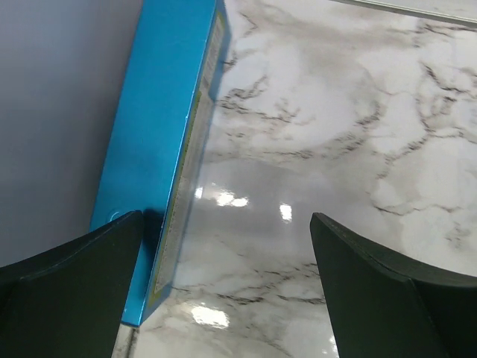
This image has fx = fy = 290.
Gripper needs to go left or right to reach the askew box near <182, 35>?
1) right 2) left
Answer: 2
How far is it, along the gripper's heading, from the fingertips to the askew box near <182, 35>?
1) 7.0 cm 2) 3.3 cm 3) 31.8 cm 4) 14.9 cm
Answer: 1
